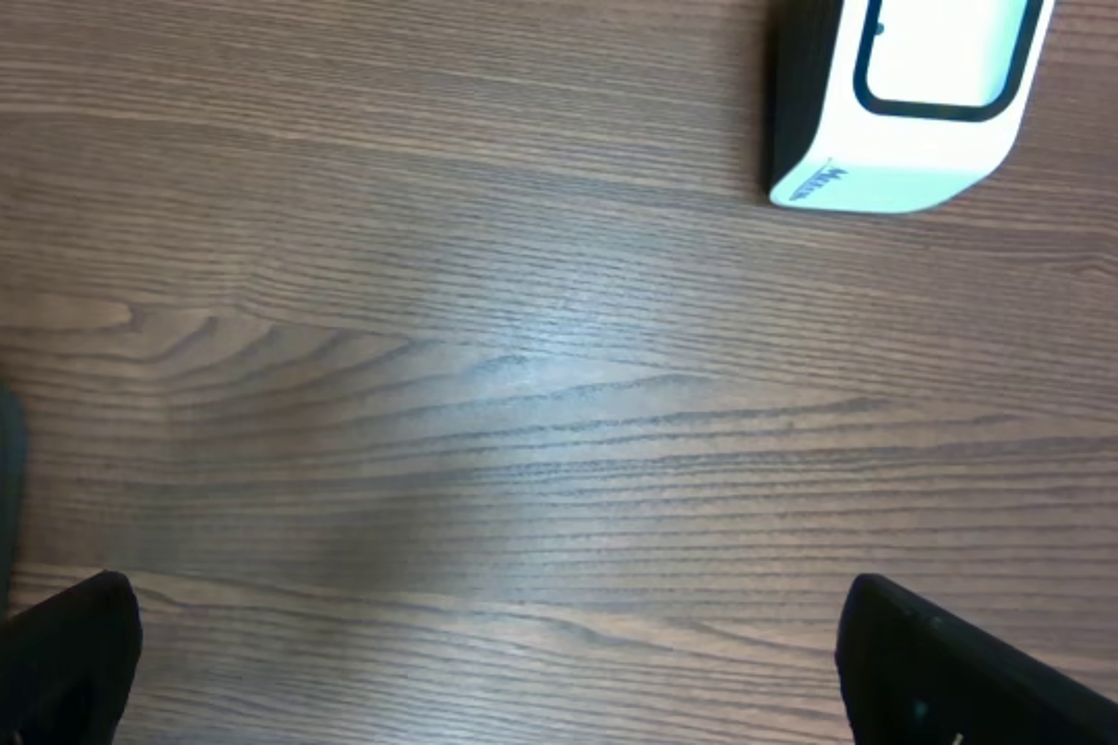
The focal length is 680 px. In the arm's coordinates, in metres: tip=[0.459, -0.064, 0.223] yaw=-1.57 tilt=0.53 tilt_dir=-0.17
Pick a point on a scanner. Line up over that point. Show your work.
Scanner: pixel (909, 94)
Going straight down, the gripper lands at: (428, 473)
Offset right in the picture ≈ 0.197 m
Offset up in the picture ≈ 0.163 m
Picture right, in the arm's axes = (cos(yaw), sin(yaw)) = (cos(-1.57), sin(-1.57)) = (0.001, -1.000)
Picture up, in the arm's axes = (-sin(yaw), cos(yaw)) = (1.000, 0.001)
Move = offset right · picture right + offset up · picture up = 0.197 · (0.001, -1.000) + 0.163 · (1.000, 0.001) = (0.163, -0.197) m
New position = tip + move = (0.459, -0.064) + (0.163, -0.197) = (0.622, -0.261) m
Distance to move = √(0.163² + (-0.197)²) = 0.256 m
Already lined up (within 0.02 m)? 0.256 ≥ 0.02, so no
